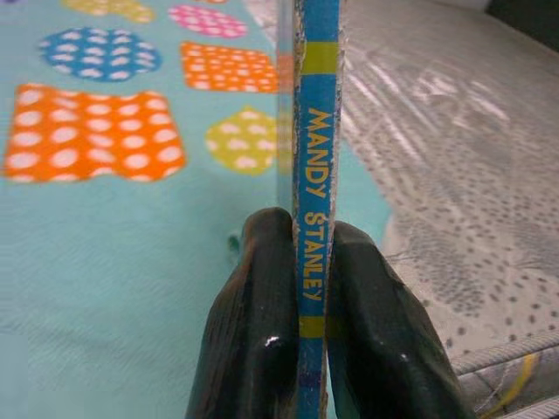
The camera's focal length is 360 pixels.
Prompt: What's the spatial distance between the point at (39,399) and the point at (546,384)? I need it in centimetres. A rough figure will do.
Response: 35 cm

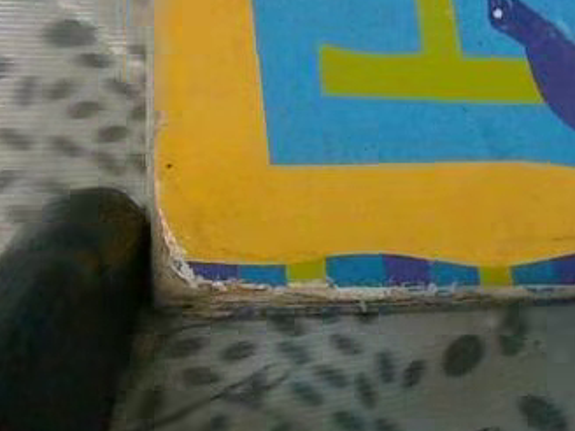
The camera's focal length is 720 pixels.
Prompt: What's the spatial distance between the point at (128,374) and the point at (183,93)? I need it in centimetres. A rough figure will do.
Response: 4 cm

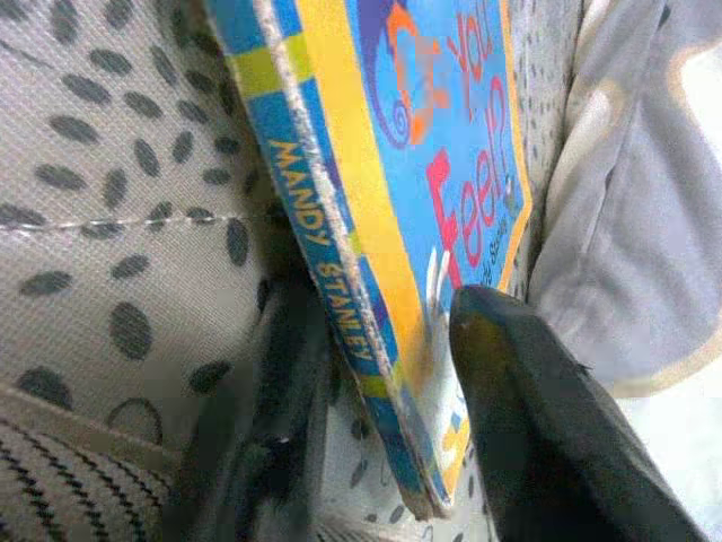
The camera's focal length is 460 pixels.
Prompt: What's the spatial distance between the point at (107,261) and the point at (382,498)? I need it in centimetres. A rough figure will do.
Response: 9 cm

